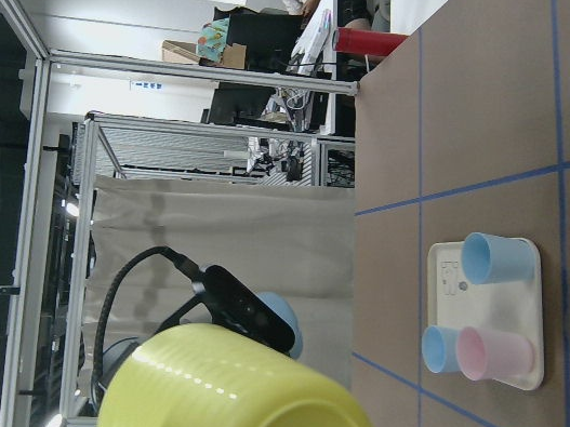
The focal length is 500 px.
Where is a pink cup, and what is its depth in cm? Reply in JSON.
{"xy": [490, 354], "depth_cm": 69.6}
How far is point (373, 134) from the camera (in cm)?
138.2
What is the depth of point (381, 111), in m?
1.340
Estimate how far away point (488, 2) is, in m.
0.890
